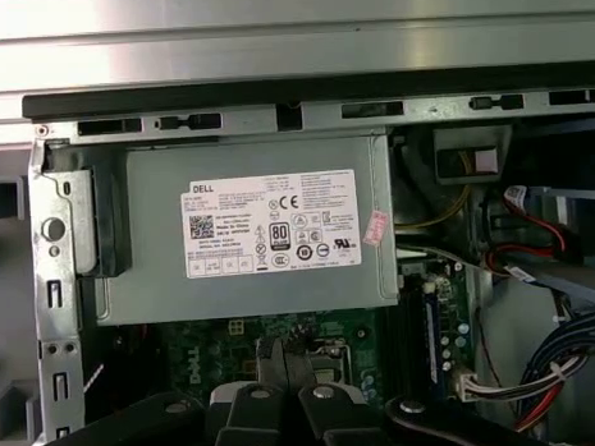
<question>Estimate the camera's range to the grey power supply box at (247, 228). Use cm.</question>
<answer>Its depth is about 22.3 centimetres.</answer>
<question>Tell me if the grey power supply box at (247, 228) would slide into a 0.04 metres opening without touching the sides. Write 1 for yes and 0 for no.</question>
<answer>0</answer>
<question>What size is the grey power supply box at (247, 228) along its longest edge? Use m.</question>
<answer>Looks like 0.114 metres.</answer>
